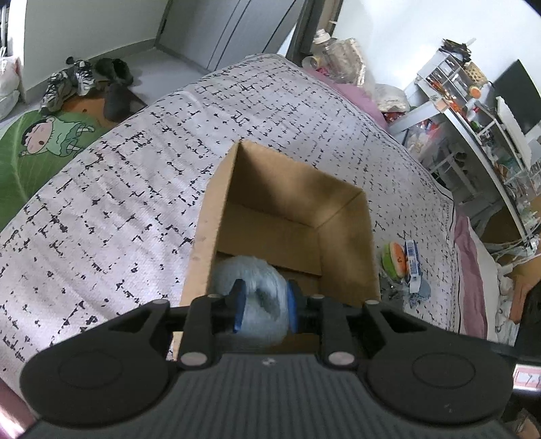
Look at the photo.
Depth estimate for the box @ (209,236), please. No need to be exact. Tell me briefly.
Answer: Close to 7 in.
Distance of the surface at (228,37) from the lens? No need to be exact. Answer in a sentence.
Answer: It's 42 in away.
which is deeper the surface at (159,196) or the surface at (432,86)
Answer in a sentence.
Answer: That would be the surface at (432,86).
